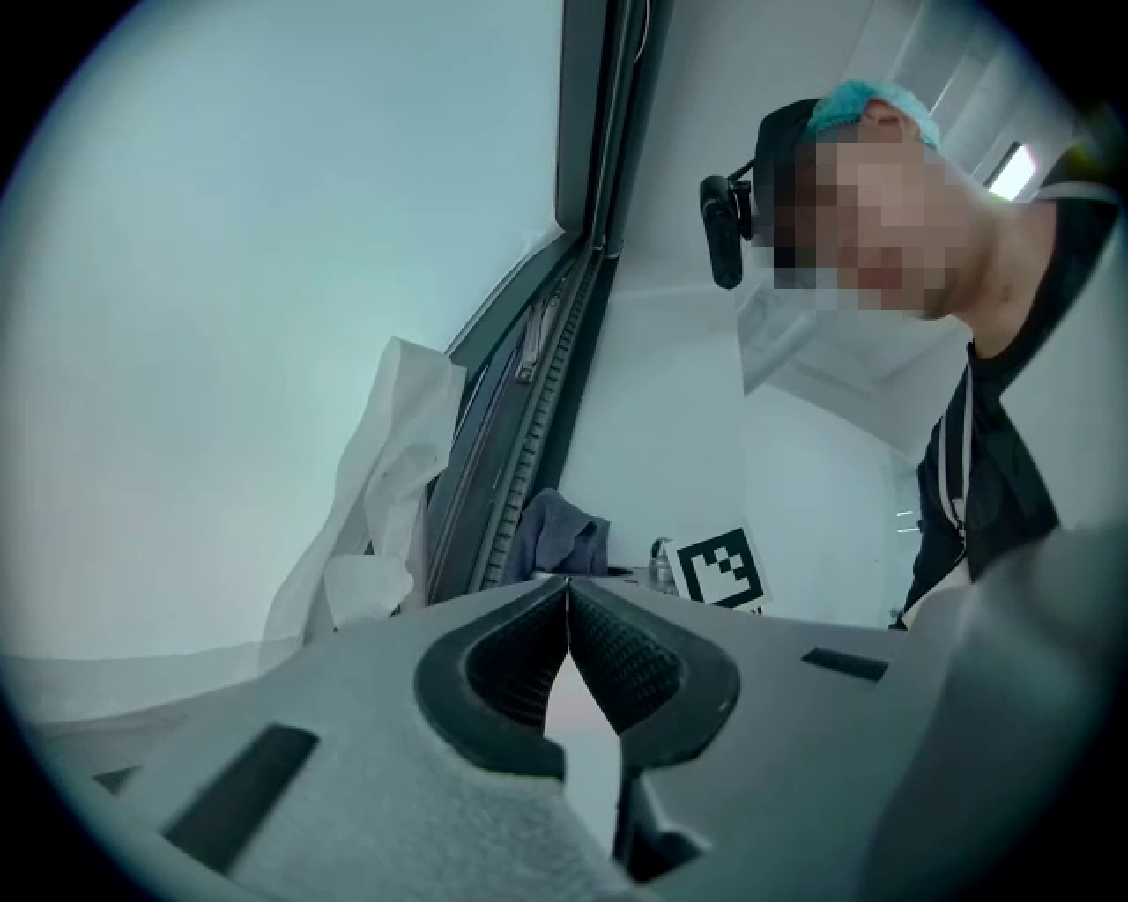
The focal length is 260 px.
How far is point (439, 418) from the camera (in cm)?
24.5
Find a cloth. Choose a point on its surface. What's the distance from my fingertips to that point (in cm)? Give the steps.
Where the fingertips would meet: pixel (581, 570), depth ≈ 11.0 cm
Cloth: pixel (561, 531), depth ≈ 25.0 cm
Forward = object depth - fingertip depth = 25.0 - 11.0 = 14.0 cm
Right of the fingertips ≈ -1.0 cm
Down from the fingertips ≈ 2.7 cm
Total distance = √(forward² + right² + down²) = √(14.0² + (-1.0)² + 2.7²) = 14.3 cm
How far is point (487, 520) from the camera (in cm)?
25.9
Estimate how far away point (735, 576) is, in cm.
15.1
